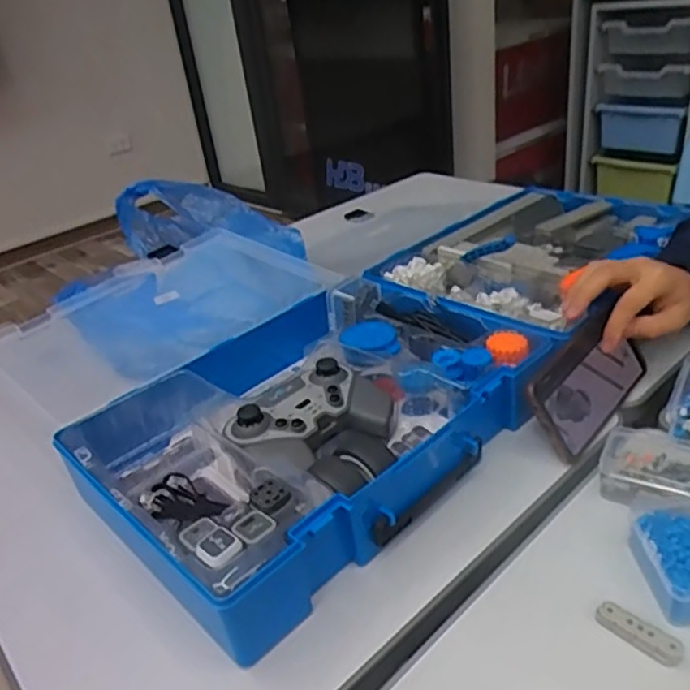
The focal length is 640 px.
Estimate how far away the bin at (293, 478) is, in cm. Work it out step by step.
Opposite edges: (215, 642), (527, 360)
True size parallel to the image plane ≈ 37.3 cm
Apparent size = √((527 − 215)² + (642 − 360)²) = 421 px
Distance from the camera = focal length × true size ÷ apparent size = 640 × 37.3 ÷ 421 = 56.7 cm
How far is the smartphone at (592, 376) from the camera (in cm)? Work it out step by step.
Opposite edges: (620, 288), (529, 402)
True size parallel to the image plane ≈ 12.8 cm
Apparent size = √((620 − 529)² + (402 − 288)²) = 146 px
Distance from the camera = focal length × true size ÷ apparent size = 640 × 12.8 ÷ 146 = 56.1 cm
